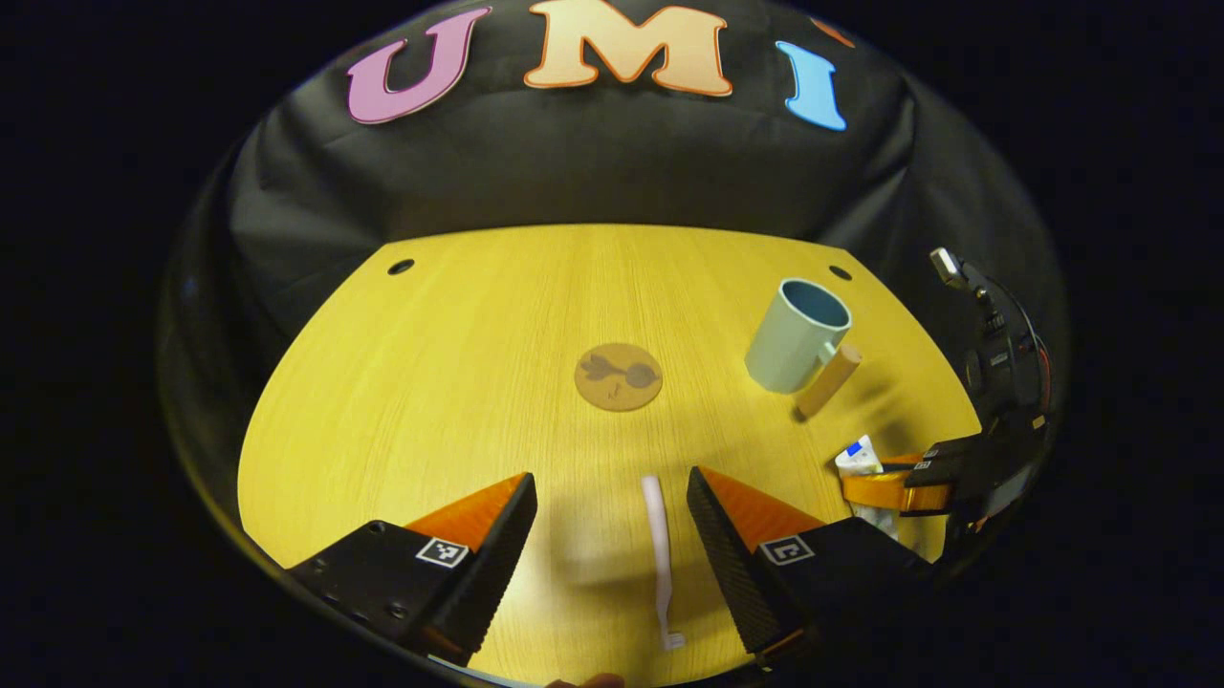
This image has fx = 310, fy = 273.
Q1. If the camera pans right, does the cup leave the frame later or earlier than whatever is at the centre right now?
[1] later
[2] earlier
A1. [1] later

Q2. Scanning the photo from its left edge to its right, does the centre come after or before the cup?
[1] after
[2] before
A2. [2] before

